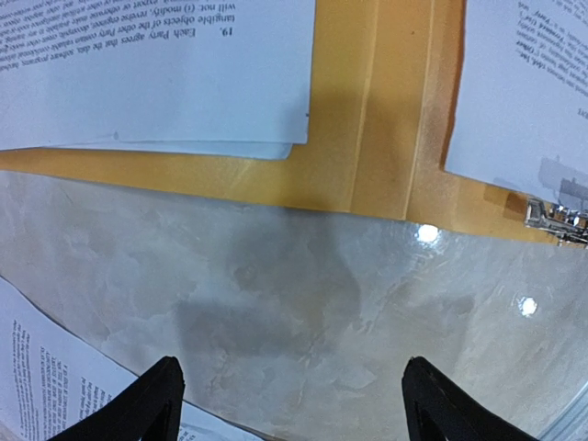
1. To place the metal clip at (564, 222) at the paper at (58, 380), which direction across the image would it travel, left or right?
Left
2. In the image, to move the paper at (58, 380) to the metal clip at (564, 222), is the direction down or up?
Up
